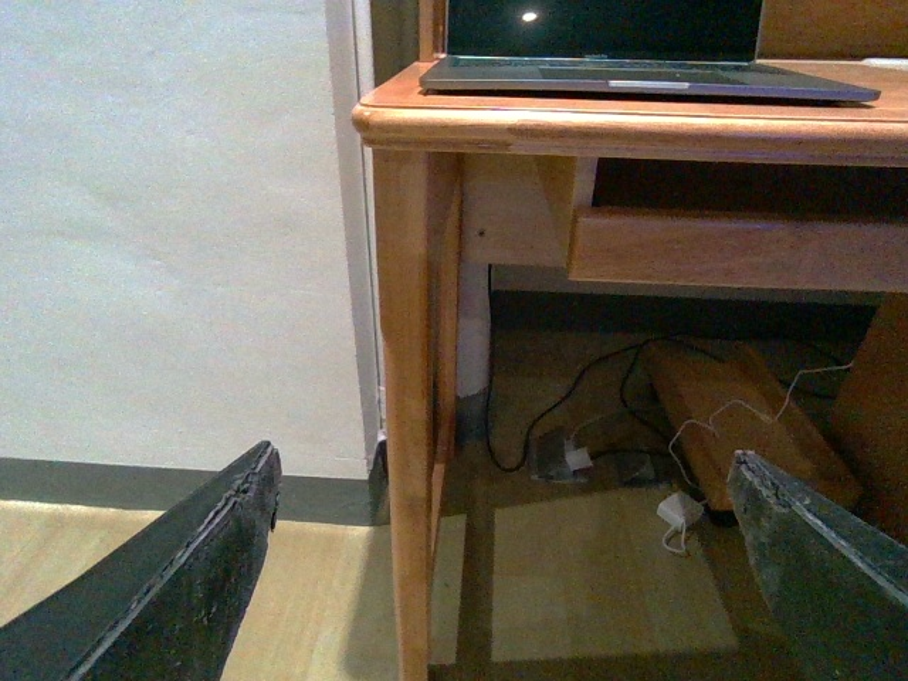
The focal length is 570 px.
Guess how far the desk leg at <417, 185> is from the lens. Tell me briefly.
It's about 370 millimetres away.
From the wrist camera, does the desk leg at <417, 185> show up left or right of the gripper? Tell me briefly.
Pretty sure it's left.
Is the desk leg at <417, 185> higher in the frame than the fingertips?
Yes.
